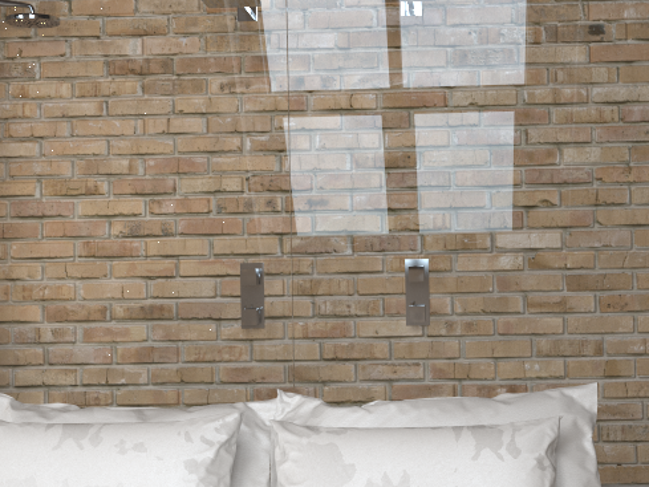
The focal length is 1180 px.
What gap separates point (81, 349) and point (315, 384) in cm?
69

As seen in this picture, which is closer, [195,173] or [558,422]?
[558,422]

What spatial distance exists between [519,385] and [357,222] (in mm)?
656

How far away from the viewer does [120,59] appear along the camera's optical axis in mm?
3467

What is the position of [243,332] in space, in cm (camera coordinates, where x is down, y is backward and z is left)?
(26, -341, 23)

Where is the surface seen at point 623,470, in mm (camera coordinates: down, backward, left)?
(642, -3292, -844)

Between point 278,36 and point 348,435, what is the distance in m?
1.21

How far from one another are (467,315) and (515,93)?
2.13 feet

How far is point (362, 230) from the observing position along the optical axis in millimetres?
3383

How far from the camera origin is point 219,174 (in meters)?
3.43

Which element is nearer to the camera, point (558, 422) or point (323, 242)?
point (558, 422)

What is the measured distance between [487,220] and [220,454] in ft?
3.36

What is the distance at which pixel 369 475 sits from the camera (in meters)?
2.80

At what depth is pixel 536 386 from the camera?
3321 millimetres

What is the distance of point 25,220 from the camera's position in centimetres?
349

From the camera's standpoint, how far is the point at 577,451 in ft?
9.81

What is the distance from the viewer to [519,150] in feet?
11.0

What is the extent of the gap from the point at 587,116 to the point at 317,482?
1.31 m

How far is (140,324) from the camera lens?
3447 millimetres

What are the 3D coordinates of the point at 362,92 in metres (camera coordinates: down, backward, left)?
(-0.44, -3.39, -0.11)

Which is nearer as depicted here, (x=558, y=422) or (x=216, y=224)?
(x=558, y=422)
